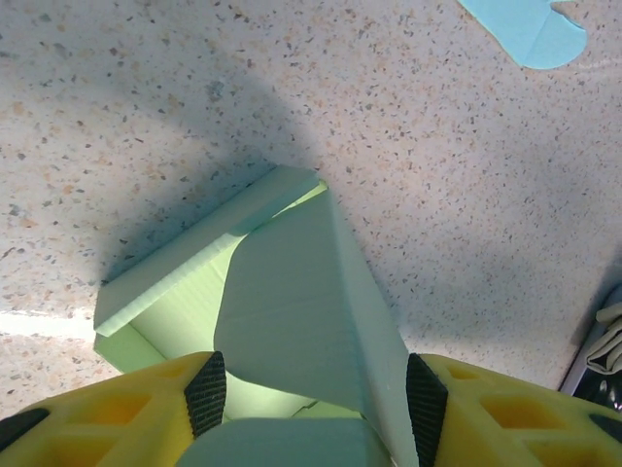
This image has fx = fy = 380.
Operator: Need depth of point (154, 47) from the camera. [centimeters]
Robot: 14.8 centimeters
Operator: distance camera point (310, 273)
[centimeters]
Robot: 12.2 centimeters
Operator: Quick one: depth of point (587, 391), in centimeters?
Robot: 44.3 centimeters
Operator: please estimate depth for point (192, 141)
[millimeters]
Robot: 165 millimeters
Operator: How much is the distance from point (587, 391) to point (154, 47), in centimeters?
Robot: 55.4 centimeters
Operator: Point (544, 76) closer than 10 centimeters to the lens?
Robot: no
